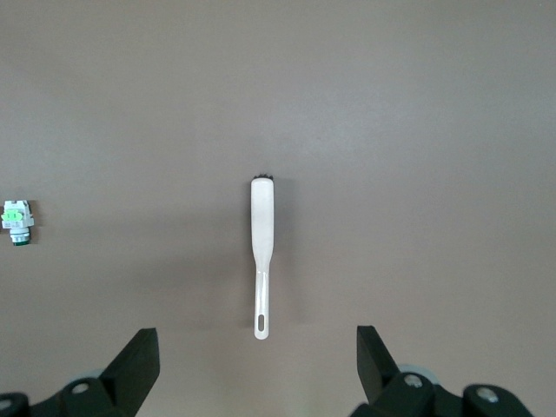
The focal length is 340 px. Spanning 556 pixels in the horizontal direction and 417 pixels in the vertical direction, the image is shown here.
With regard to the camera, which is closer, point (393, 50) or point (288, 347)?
point (393, 50)

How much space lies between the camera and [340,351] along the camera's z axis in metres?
0.664

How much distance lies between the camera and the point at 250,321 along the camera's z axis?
0.656m

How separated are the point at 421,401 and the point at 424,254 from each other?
588 millimetres

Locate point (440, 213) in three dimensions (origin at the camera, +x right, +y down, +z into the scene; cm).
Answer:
(30.1, 0.6, 62.8)

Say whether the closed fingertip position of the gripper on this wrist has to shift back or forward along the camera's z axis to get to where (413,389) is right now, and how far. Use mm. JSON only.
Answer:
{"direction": "back", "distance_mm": 60}

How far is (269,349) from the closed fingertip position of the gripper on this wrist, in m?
0.545

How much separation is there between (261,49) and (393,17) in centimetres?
23.8

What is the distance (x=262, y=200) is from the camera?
1.894 ft

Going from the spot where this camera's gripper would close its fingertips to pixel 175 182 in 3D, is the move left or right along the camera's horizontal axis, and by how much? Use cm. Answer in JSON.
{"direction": "left", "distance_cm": 18.2}

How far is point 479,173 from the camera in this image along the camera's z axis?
2.027 ft

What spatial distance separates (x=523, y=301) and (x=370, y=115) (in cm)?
47.1

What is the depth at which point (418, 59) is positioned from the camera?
59.3cm

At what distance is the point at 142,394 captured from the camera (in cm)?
15.1

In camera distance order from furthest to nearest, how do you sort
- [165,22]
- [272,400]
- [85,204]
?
[272,400] > [85,204] > [165,22]

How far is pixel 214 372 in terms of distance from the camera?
0.669 m

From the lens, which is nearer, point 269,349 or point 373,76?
point 373,76

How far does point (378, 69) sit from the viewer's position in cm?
59.5

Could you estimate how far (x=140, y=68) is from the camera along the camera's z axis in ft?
1.956

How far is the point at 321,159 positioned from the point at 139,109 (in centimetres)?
34.3

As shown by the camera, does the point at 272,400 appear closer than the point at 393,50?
No

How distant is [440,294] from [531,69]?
0.442m

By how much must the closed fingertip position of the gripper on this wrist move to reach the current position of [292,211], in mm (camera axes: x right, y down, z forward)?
(33, -57, 465)

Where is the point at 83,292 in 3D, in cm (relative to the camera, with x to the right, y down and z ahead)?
(-38.2, 16.1, 64.9)

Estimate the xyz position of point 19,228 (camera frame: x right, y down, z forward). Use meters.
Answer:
(-0.479, 0.035, 0.612)

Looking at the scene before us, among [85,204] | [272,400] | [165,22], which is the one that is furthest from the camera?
[272,400]

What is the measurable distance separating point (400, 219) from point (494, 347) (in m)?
0.327
